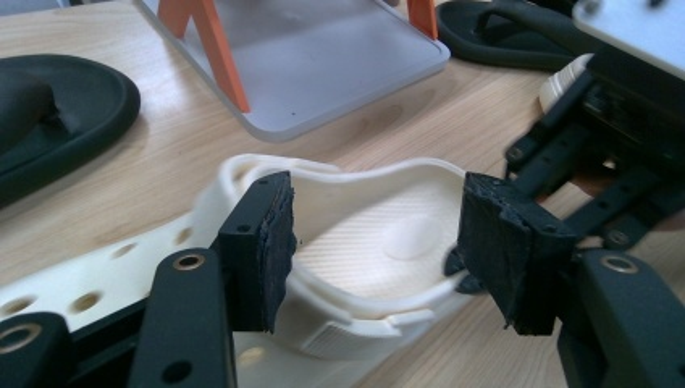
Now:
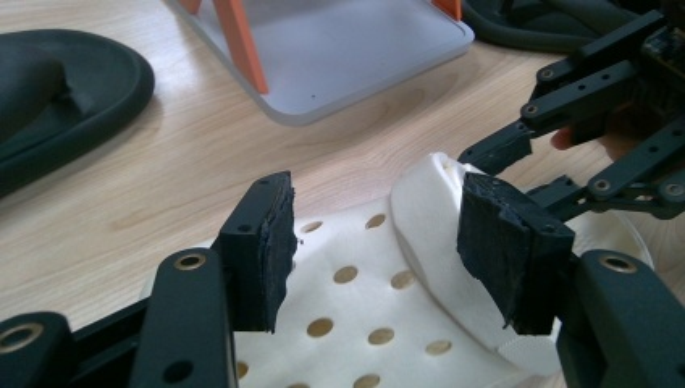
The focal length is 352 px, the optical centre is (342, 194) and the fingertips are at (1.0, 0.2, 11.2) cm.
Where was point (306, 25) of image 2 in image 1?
[288, 46]
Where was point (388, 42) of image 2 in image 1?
[367, 61]
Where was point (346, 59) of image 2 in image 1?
[326, 78]
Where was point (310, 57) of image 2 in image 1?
[292, 77]
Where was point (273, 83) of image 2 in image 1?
[255, 102]
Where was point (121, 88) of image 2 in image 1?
[108, 108]
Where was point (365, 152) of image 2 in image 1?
[343, 167]
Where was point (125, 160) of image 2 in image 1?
[111, 177]
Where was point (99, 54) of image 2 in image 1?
[86, 77]
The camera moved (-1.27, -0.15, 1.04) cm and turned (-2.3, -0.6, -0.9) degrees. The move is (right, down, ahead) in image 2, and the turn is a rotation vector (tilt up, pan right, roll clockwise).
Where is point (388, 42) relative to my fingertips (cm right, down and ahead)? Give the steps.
Same point in image 1: (367, 61)
Lens distortion: small
Without the rotation = (367, 61) rotated by (2.3, 0.6, 0.9) degrees = (373, 45)
Disparity in x = 373 - 388 = -15 px
Pixels from centre = 373 - 342 = 31 px
Depth = (focal length * move right - pixels from centre * move ahead) / disparity = (352 * (-1.27) - 31 * 1.04) / (-15) = (-447.04 - 32.24) / (-15) = -479.28 / (-15) = 32.0 cm
Right of the camera = (x - centre x) * depth / focal length = (388 - 342) * 32.0 / 352 = 4.2 cm
Down from the camera = (y - centre y) * depth / focal length = (42 - 194) * 32.0 / 352 = -13.8 cm
Offset = (right, down, depth) - fingertips = (4.2, -13.8, 32.0) - (1.0, 0.2, 11.2) = (3.2, -14.0, 20.8) cm
Between the fingers? no
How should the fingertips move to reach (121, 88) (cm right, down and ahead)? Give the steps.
Same point in image 1: (108, 108)
Lens distortion: small
Without the rotation = (108, 108) rotated by (2.3, 0.6, 0.9) degrees = (112, 90)
Disparity in x = 112 - 121 = -9 px, too small to triangulate
Estimated depth ~ 22.3 cm
Right of the camera = (x - centre x) * depth / focal length = (121 - 342) * 22.3 / 352 = -14.0 cm
Down from the camera = (y - centre y) * depth / focal length = (88 - 194) * 22.3 / 352 = -6.7 cm
Offset = (right, down, depth) - fingertips = (-14.0, -6.7, 22.3) - (1.0, 0.2, 11.2) = (-15.0, -6.9, 11.1) cm
Between the fingers? no
